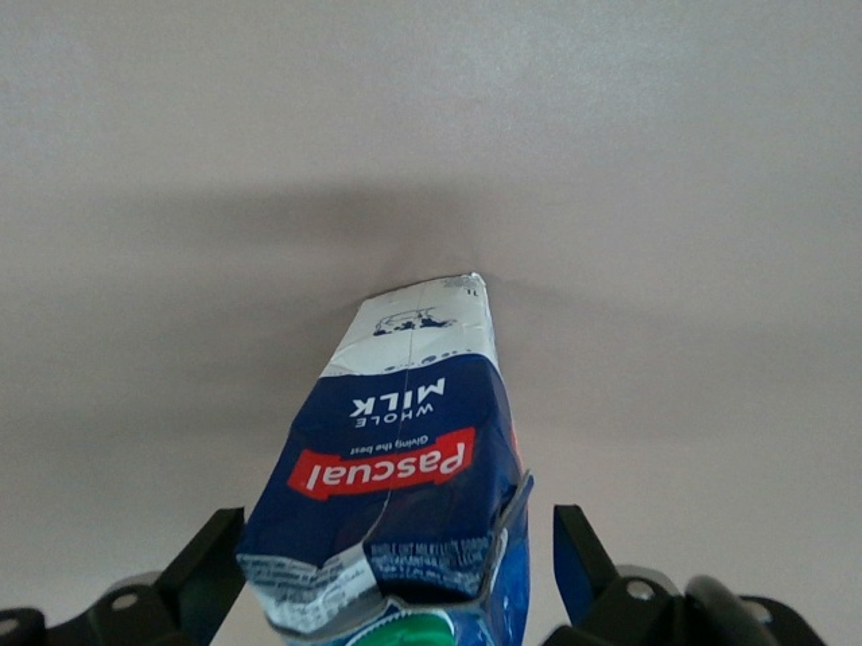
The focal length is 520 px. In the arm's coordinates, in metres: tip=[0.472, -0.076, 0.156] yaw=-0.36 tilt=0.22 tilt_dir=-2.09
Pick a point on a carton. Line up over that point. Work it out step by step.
Carton: pixel (406, 486)
Spot straight below the gripper: (399, 514)
Error right in the picture ≈ 0.004 m
Error up in the picture ≈ 0.022 m
Picture right, in the arm's axes = (cos(yaw), sin(yaw)) = (cos(-0.36), sin(-0.36)) = (0.936, -0.352)
Picture up, in the arm's axes = (-sin(yaw), cos(yaw)) = (0.352, 0.936)
Move = error right × picture right + error up × picture up = 0.004 × (0.936, -0.352) + 0.022 × (0.352, 0.936) = (0.011, 0.019) m
New position = tip + move = (0.472, -0.076) + (0.011, 0.019) = (0.483, -0.057) m
Distance to move = √(0.011² + 0.019²) = 0.022 m
Lined up before moving (within 0.02 m)? 0.022 ≥ 0.02, so no
